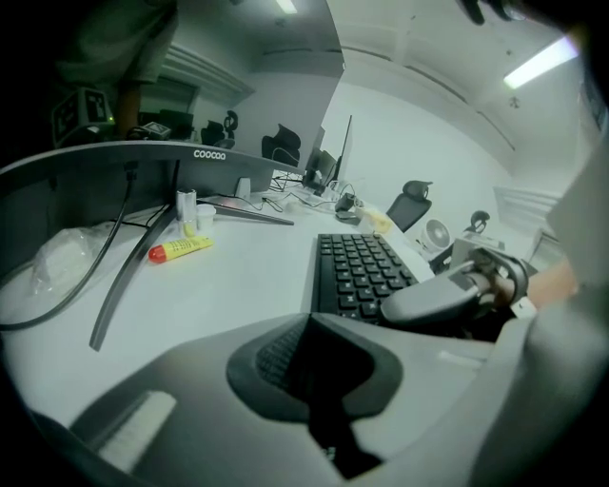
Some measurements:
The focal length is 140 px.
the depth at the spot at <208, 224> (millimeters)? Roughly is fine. 193
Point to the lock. No lock in this image.
